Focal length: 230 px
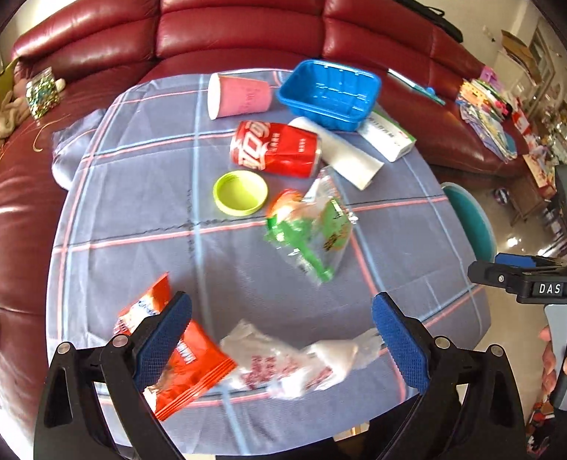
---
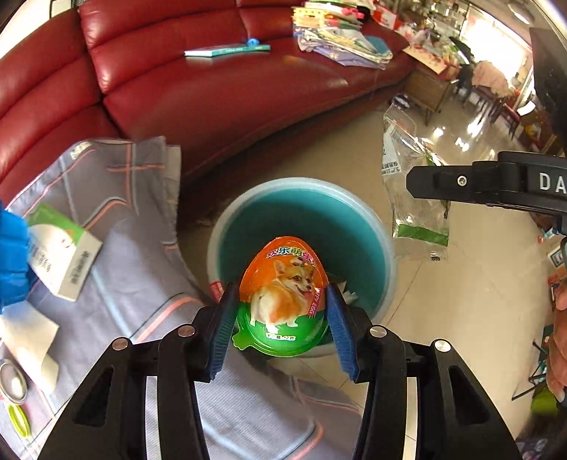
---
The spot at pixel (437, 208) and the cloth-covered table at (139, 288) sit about 0.243 metres from each other.
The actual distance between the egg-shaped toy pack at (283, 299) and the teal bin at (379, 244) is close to 0.231 metres.
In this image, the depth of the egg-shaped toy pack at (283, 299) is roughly 0.103 metres.
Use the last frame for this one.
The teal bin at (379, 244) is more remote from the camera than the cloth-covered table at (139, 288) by 0.123 metres.
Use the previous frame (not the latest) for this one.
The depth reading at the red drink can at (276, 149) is 0.234 metres.
